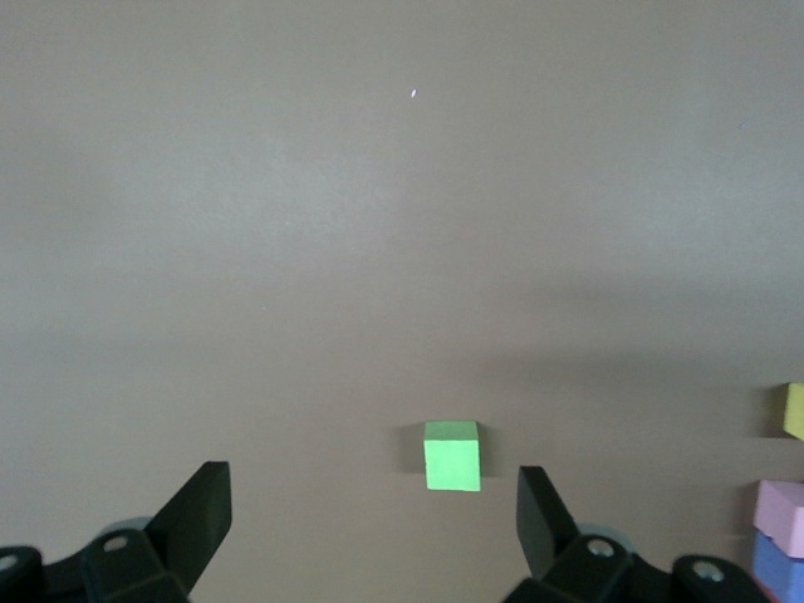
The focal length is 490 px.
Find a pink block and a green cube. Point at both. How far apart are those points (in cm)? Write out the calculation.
Pink block: pixel (780, 505), depth: about 54.8 cm
Green cube: pixel (450, 440), depth: about 54.0 cm
Difference in the image plane: about 38.4 cm
Depth difference = 54.8 - 54.0 = 0.8 cm
Total distance = sqrt(difference in the image plane^2 + depth difference^2) = sqrt(38.4^2 + 0.8^2) = 38.4 cm
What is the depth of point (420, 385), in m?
0.593
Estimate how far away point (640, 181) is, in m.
0.541
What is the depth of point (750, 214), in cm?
53.8
